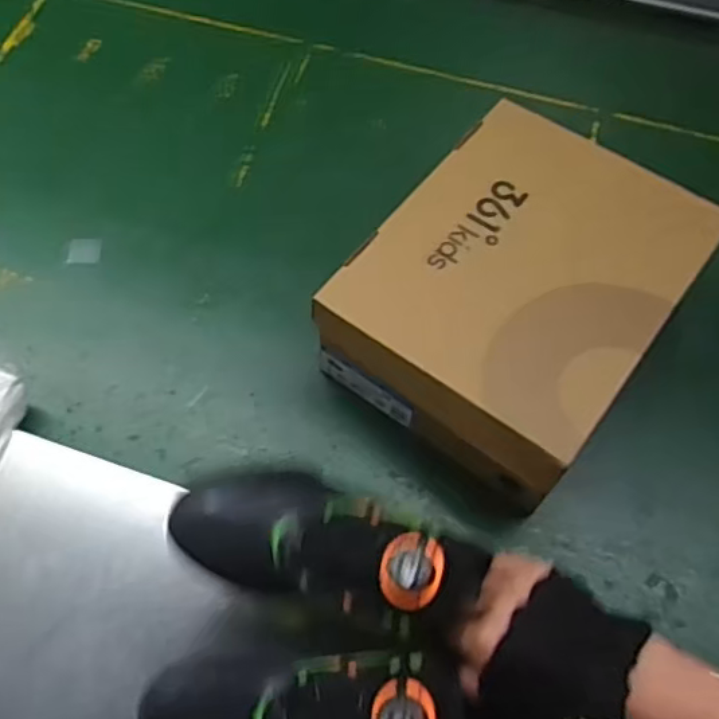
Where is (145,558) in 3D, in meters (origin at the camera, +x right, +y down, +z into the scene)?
(-0.181, 0.168, 0.628)

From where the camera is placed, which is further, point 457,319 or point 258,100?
point 258,100

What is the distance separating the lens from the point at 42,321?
774 mm

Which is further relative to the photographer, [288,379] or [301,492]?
[288,379]

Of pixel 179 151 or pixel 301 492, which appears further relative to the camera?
pixel 179 151

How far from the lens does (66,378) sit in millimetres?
748

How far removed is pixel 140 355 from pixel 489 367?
356 millimetres

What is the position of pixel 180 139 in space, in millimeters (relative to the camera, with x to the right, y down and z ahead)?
(-217, -267, 908)

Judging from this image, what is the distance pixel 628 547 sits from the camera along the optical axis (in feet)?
2.174

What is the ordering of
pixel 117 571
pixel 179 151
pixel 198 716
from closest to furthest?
pixel 198 716 < pixel 117 571 < pixel 179 151

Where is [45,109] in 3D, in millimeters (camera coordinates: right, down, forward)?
(-389, -309, 918)

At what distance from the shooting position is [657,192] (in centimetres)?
71.9

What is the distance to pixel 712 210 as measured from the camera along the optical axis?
0.687 m

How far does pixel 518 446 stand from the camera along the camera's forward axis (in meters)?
0.609

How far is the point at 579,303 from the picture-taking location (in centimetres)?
64.9

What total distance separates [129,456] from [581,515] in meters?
0.417

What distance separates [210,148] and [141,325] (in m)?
0.261

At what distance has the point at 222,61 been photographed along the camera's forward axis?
962 millimetres

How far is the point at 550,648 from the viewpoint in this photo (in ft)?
1.501

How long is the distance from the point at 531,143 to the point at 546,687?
50.2cm

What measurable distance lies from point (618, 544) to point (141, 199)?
2.016 feet

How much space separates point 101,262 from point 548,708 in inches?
24.37

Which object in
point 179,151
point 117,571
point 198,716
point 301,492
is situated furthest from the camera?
point 179,151
